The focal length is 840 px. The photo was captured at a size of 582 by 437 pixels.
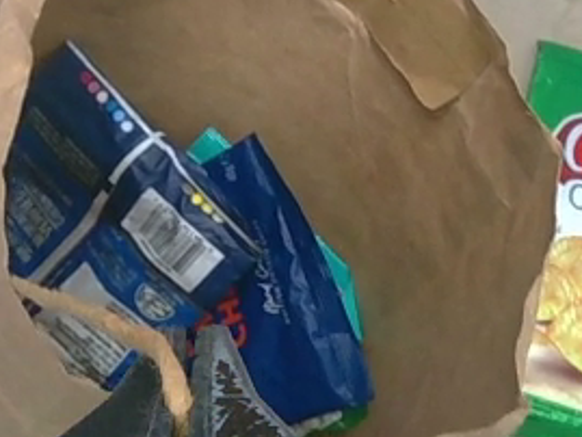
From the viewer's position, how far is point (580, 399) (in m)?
0.553

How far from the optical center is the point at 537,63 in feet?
2.045

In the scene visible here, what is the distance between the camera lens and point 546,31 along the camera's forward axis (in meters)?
0.635

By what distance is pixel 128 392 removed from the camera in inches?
4.25

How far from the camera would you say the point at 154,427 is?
9.6cm

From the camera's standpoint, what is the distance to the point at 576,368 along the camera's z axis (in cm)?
56.3
